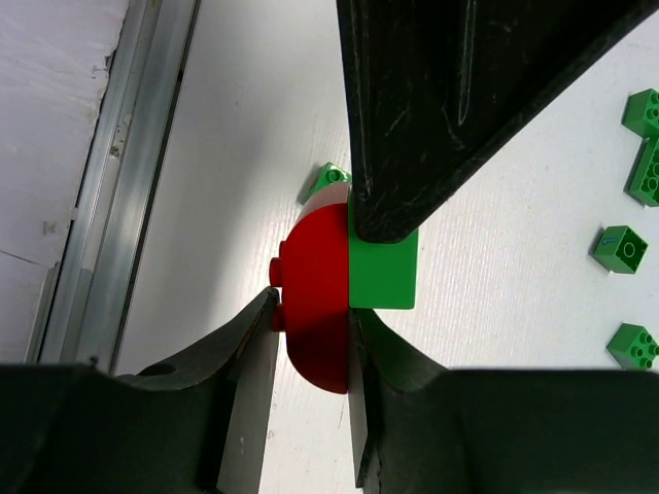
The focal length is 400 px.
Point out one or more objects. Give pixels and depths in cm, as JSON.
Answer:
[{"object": "rounded red brick", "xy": [314, 298], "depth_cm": 12.2}]

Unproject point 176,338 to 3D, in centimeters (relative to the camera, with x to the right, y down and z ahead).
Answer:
(-10.0, 5.6, 26.2)

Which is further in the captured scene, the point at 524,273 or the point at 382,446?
the point at 524,273

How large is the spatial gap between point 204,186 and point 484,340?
0.251 m

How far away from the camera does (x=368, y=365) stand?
0.082m

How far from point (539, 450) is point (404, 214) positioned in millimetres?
74

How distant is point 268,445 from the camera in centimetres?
28.0

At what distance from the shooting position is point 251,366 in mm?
96

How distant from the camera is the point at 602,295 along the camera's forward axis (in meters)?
0.374

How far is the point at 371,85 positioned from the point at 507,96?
2.8 cm

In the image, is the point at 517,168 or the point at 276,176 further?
the point at 517,168

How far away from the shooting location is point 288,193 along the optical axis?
28.5 cm

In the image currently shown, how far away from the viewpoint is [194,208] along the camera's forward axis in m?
0.267

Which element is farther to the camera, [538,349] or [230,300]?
[538,349]

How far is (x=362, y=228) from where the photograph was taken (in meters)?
0.106

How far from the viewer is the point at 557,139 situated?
359 millimetres

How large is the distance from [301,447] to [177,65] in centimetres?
27.7

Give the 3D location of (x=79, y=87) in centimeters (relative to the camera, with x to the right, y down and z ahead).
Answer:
(-15.1, -10.0, 24.1)
